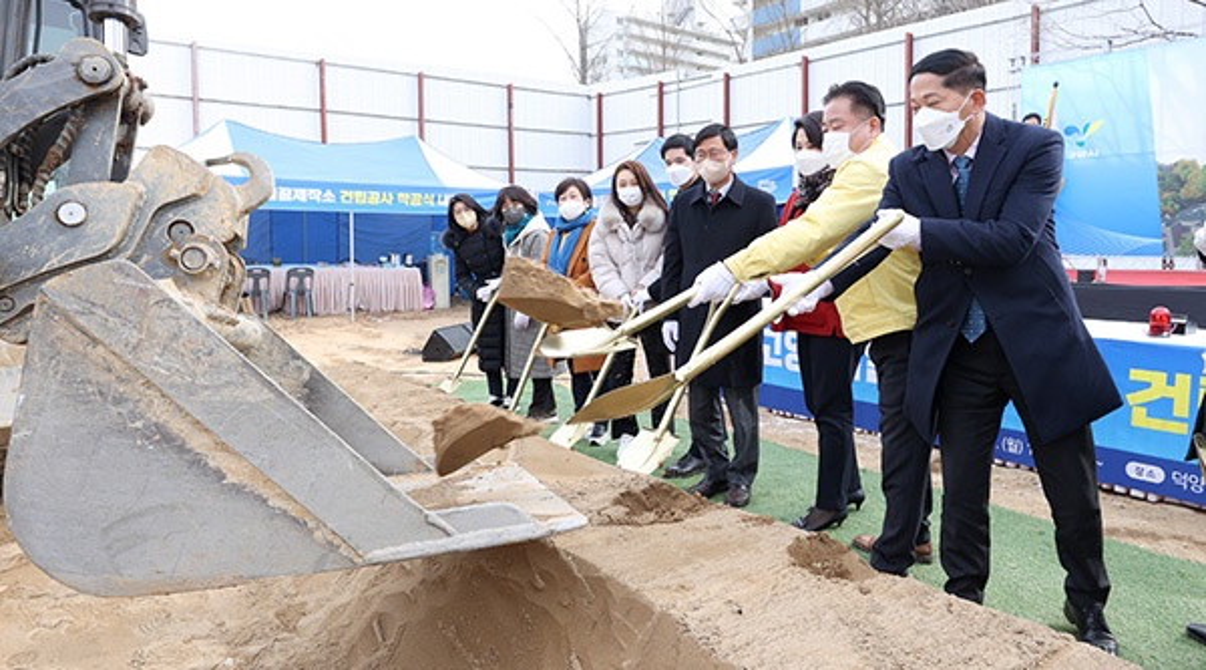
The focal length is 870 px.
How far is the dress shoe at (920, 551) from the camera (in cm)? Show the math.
Edges: (851, 546), (934, 552)
Physical span across the line of sight ~ 29.9 cm
Span in pixels = sqrt((934 - 851)**2 + (552 - 546)**2) = 83 px
Depth = focal length * physical span / span in pixels = 870 * 29.9 / 83 = 313.4 cm
